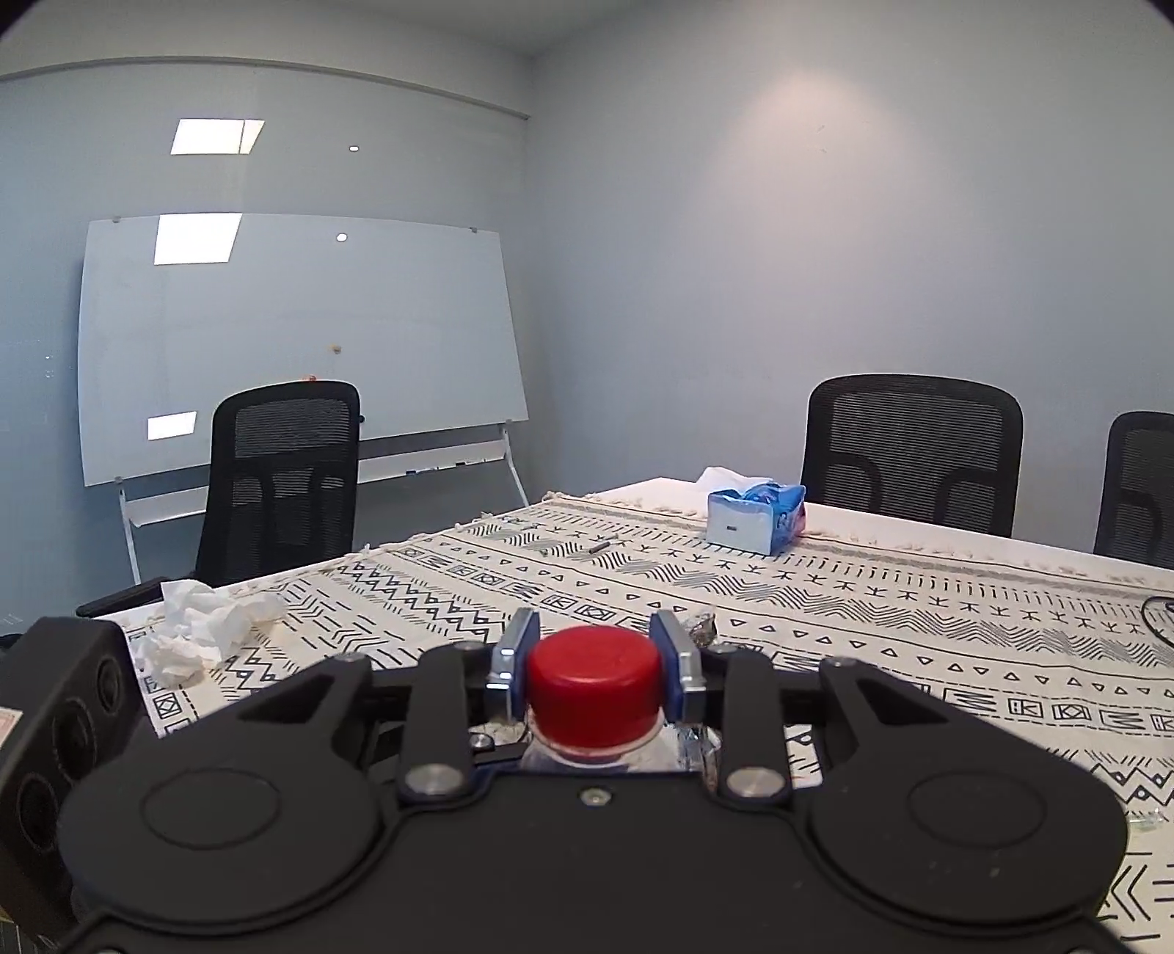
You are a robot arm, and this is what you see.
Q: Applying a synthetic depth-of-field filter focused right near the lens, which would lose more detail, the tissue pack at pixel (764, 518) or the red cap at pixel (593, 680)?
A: the tissue pack
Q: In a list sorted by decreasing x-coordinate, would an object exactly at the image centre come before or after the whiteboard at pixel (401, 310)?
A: before
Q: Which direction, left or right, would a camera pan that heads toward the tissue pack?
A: right
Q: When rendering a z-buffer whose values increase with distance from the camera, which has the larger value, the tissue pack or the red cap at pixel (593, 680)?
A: the tissue pack
